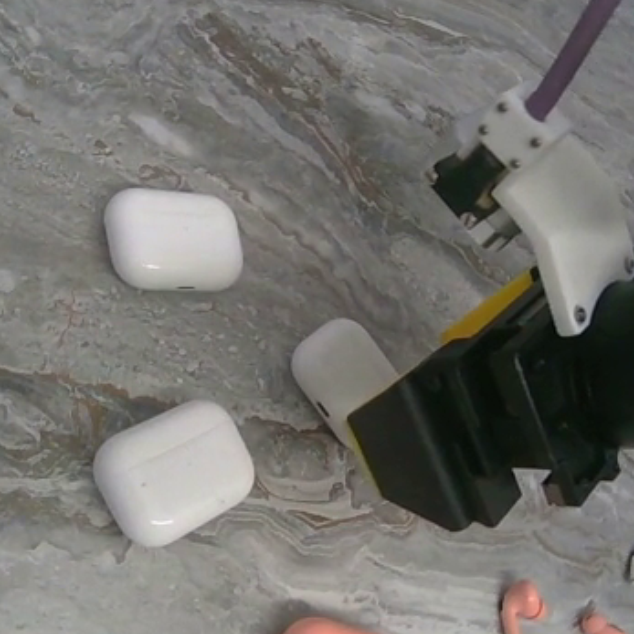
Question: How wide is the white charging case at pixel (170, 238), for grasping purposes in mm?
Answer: around 57 mm

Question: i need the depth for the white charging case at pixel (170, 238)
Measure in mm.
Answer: around 299 mm

